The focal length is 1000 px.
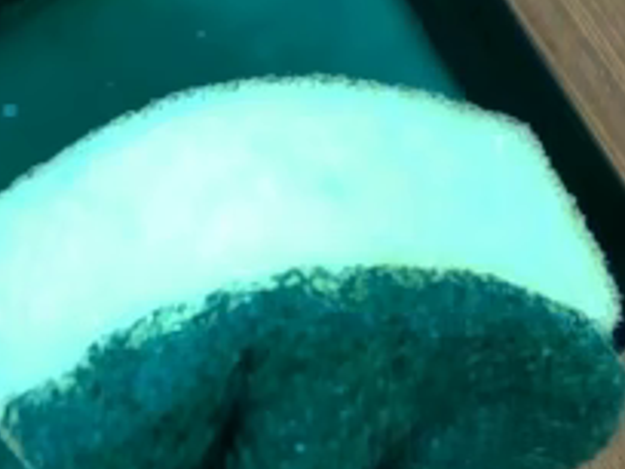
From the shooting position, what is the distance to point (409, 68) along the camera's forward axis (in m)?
0.317

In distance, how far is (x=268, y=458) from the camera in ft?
0.218

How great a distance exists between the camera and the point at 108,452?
0.061 meters

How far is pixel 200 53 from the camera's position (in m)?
0.299

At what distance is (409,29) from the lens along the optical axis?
318mm

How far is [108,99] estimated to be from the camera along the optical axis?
289 millimetres

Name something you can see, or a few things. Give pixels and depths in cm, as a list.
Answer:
- green-and-yellow sponge [271, 286]: 5.6 cm

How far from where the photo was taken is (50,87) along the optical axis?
285mm

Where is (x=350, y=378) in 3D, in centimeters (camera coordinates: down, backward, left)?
(0.9, -6.2, -0.2)

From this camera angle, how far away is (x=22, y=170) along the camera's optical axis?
0.920ft

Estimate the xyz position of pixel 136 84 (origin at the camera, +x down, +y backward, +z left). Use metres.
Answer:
(-0.045, -0.292, 0.053)
